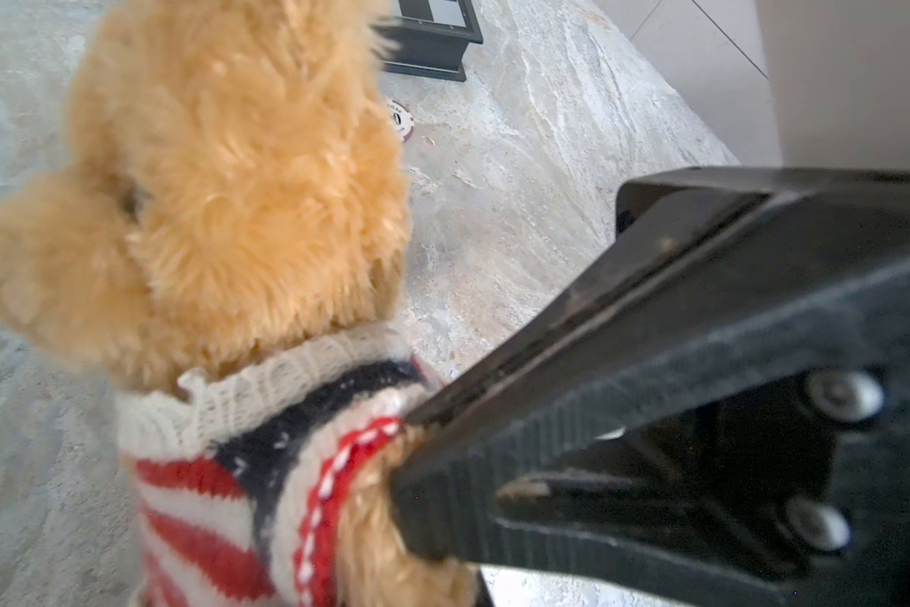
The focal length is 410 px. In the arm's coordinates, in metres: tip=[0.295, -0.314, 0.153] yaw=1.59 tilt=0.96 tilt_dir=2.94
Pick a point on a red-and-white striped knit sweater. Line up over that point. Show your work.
Red-and-white striped knit sweater: pixel (245, 460)
Where the gripper would land: (416, 540)
Error right in the image ≈ -0.038 m
Error up in the image ≈ 0.014 m
Image right, in the arm's axes = (cos(yaw), sin(yaw)) = (cos(1.59), sin(1.59)) = (-0.019, 1.000)
Image up, in the arm's axes = (-sin(yaw), cos(yaw)) = (-1.000, -0.019)
Move = error right × image right + error up × image up = -0.038 × (-0.019, 1.000) + 0.014 × (-1.000, -0.019) = (-0.013, -0.038) m
Goal = tip + move = (0.295, -0.314) + (-0.013, -0.038) = (0.282, -0.352) m
Distance to move = √((-0.013)² + (-0.038)²) = 0.040 m
Lined up already (within 0.02 m)? 0.040 ≥ 0.02, so no
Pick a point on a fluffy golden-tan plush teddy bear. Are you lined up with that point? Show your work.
Fluffy golden-tan plush teddy bear: pixel (196, 265)
Where the gripper would land: (416, 540)
Error right in the image ≈ -0.052 m
Error up in the image ≈ 0.046 m
Image right, in the arm's axes = (cos(yaw), sin(yaw)) = (cos(1.59), sin(1.59)) = (-0.019, 1.000)
Image up, in the arm's axes = (-sin(yaw), cos(yaw)) = (-1.000, -0.019)
Move = error right × image right + error up × image up = -0.052 × (-0.019, 1.000) + 0.046 × (-1.000, -0.019) = (-0.045, -0.053) m
Goal = tip + move = (0.295, -0.314) + (-0.045, -0.053) = (0.250, -0.367) m
Distance to move = √((-0.045)² + (-0.053)²) = 0.070 m
Lined up (within 0.02 m)? 0.070 ≥ 0.02, so no
